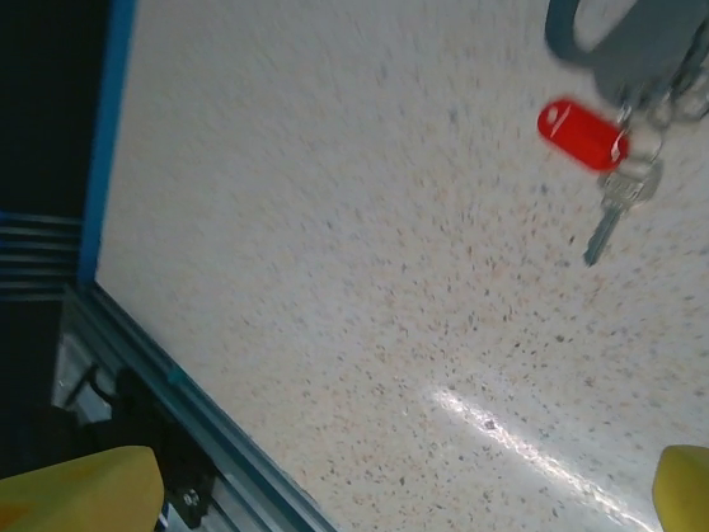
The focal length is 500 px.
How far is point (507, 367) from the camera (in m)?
0.261
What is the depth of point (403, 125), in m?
0.304
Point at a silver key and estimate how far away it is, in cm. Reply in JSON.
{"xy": [629, 187], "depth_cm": 22.1}
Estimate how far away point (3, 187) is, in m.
0.591
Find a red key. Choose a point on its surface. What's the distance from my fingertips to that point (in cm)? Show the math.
Where the fingertips would meet: pixel (405, 471), depth ≈ 9.3 cm
Red key: pixel (592, 139), depth ≈ 22.7 cm
Ahead = object depth − fingertip depth = 22.7 − 9.3 = 13.4 cm
Right of the fingertips ≈ 8.8 cm
Down from the fingertips ≈ -10.3 cm
Distance = √(ahead² + right² + down²) = √(13.4² + 8.8² + (-10.3)²) = 19.1 cm
